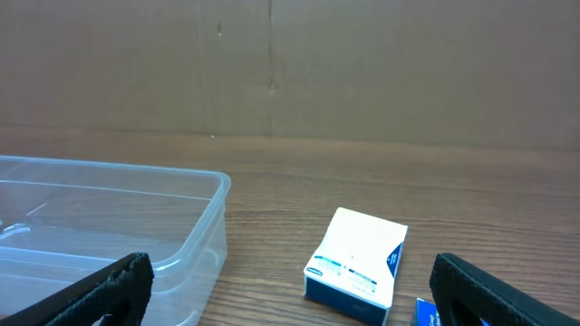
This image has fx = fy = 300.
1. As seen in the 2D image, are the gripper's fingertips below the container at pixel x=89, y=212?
Yes
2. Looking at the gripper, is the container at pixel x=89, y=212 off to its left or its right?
Left
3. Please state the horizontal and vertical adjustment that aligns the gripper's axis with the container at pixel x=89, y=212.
Left by 0.251 metres and down by 0.139 metres
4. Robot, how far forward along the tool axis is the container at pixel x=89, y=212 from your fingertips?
0.234 metres
